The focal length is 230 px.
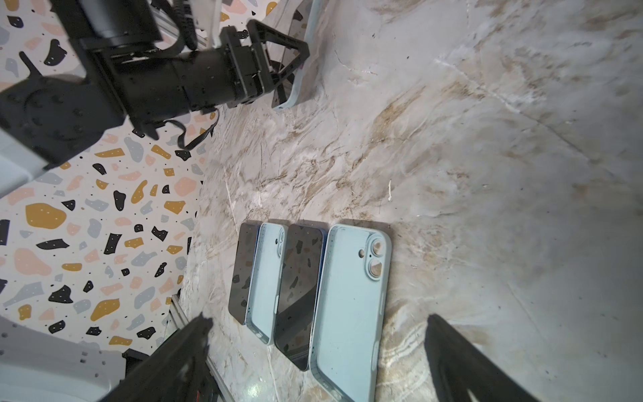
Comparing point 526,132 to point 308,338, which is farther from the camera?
point 308,338

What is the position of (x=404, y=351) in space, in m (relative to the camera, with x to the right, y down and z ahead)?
(0.070, 0.114, 0.180)

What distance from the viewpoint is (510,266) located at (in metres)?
0.143

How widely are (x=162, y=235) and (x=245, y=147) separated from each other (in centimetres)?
41.3

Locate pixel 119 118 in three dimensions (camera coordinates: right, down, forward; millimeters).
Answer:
(-185, -71, 211)

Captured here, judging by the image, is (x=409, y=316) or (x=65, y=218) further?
(x=65, y=218)

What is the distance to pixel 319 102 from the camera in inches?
12.68

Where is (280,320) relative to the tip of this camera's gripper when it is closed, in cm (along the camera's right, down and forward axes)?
(-4.5, 9.3, 19.0)

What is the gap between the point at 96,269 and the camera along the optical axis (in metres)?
0.581

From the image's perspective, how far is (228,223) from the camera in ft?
1.567

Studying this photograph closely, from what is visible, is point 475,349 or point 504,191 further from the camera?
point 504,191

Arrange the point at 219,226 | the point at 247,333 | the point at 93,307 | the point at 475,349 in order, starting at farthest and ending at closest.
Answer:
the point at 93,307
the point at 219,226
the point at 247,333
the point at 475,349

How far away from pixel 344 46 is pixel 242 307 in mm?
392

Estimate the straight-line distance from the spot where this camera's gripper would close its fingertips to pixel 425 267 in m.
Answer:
0.122

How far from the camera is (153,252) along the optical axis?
2.154ft

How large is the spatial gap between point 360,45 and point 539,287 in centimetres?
28.2

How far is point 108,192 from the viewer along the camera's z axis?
0.593 m

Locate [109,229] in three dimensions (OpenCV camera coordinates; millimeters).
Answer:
(-548, 77, 595)

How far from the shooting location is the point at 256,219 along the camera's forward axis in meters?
0.396

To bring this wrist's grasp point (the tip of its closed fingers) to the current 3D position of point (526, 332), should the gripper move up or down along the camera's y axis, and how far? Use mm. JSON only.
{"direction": "down", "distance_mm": 23}

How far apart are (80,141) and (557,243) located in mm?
368

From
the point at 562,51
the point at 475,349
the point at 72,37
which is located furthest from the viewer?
the point at 72,37

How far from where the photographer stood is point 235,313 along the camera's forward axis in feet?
1.222

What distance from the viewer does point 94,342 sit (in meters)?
0.582

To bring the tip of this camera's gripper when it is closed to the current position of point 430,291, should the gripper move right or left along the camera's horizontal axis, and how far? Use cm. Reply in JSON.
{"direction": "right", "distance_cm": 8.9}

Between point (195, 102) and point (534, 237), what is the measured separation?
313mm

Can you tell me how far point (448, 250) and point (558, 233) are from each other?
6.0 cm
